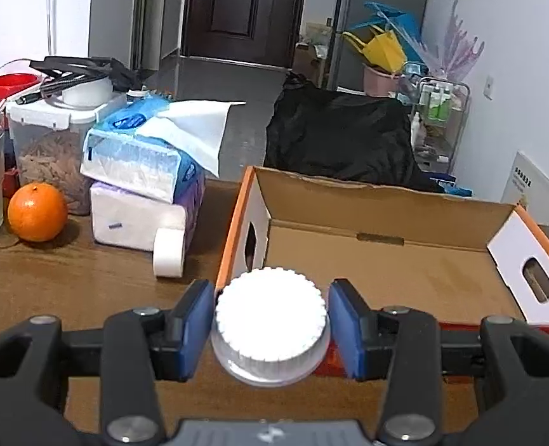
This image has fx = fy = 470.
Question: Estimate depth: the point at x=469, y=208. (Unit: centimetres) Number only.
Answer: 53.2

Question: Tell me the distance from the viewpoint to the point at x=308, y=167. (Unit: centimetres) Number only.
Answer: 156.5

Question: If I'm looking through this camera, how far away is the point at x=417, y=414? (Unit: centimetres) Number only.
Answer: 6.6

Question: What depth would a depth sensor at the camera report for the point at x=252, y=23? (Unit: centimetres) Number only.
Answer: 444.6

